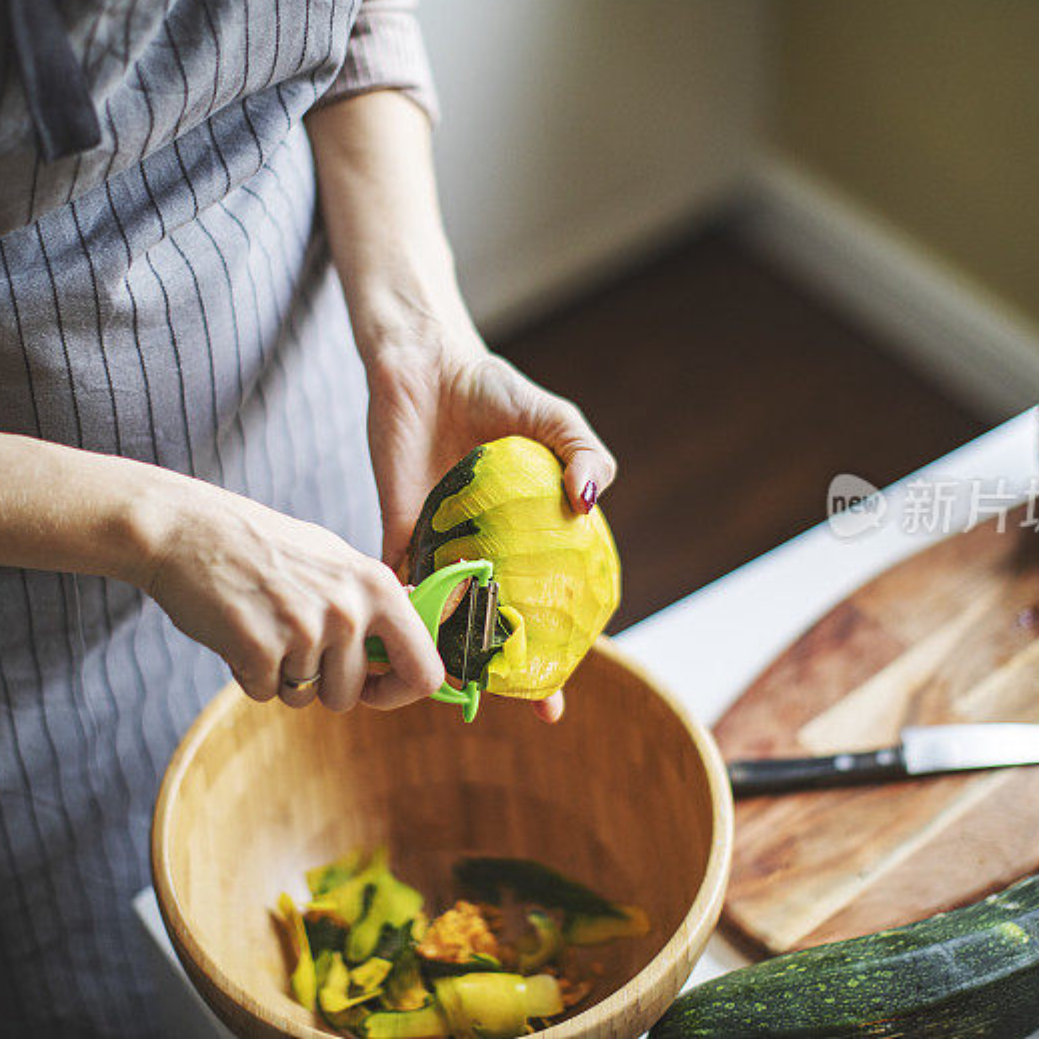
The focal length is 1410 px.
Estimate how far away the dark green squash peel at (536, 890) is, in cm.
102.0
